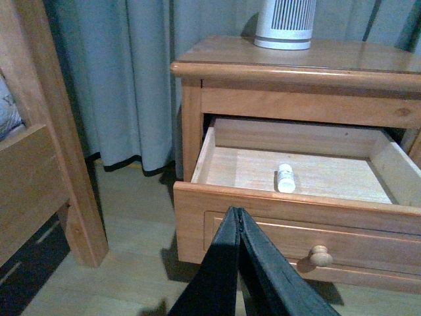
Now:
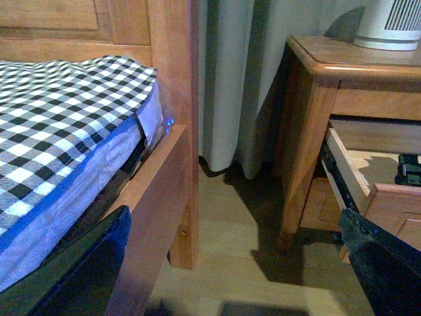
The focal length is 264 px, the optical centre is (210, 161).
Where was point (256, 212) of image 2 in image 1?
hidden
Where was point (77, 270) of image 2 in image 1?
on the gripper
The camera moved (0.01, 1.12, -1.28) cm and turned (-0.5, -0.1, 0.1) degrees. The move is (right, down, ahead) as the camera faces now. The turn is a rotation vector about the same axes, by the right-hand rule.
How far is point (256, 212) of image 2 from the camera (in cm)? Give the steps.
Match in image 1: hidden, so can't triangulate
Depth by eye ≈ 82.7 cm
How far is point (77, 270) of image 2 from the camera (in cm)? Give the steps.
Match in image 1: it moves with the camera, so can't triangulate
Depth by eye ≈ 6.9 cm
